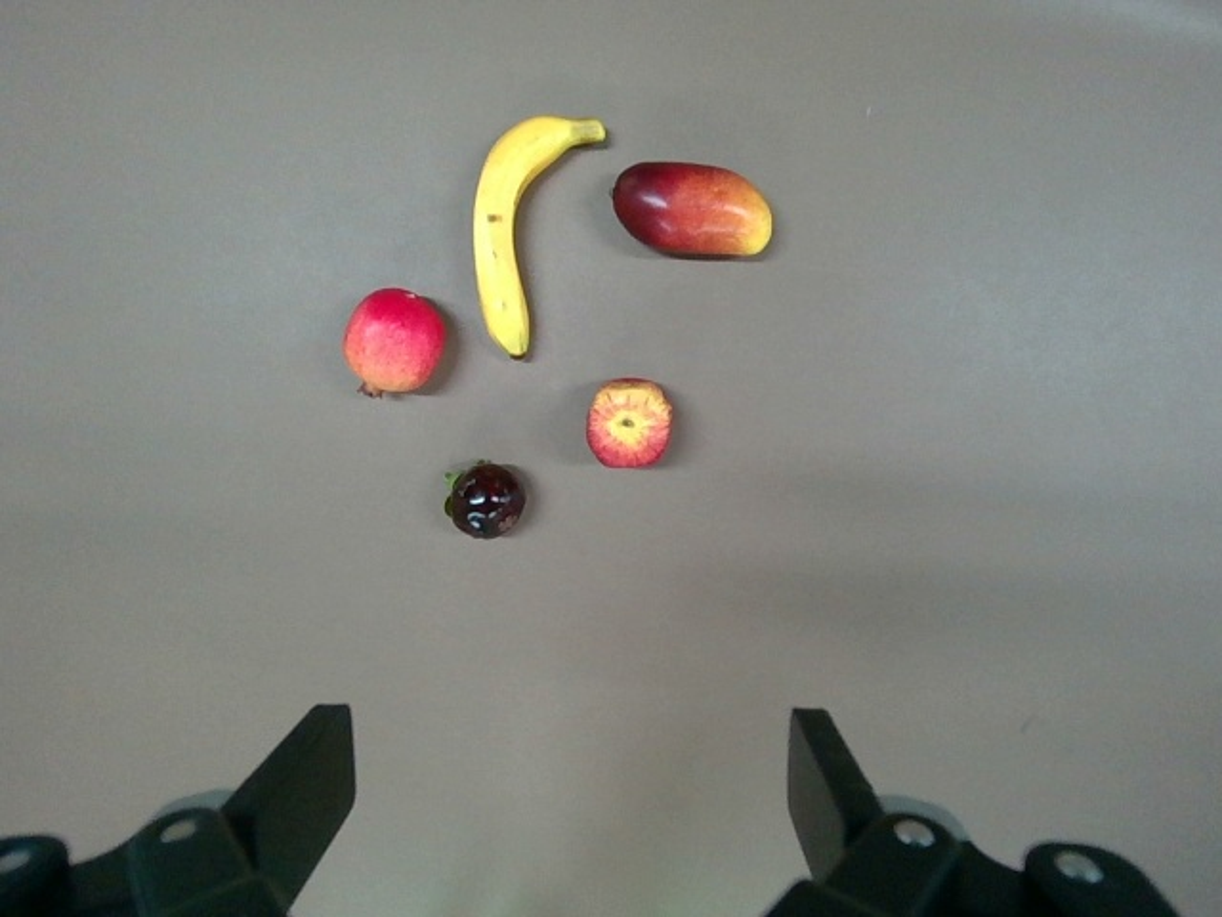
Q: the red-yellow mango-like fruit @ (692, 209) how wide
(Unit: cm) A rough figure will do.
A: 6 cm
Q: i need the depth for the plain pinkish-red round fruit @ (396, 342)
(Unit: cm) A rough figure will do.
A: 55 cm
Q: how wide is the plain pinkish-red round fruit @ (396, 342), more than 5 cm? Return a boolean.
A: true
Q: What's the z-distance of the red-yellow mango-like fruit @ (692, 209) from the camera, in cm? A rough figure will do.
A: 54 cm
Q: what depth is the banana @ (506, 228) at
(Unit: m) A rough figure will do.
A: 0.57 m
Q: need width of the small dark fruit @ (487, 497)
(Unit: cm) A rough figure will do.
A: 6 cm
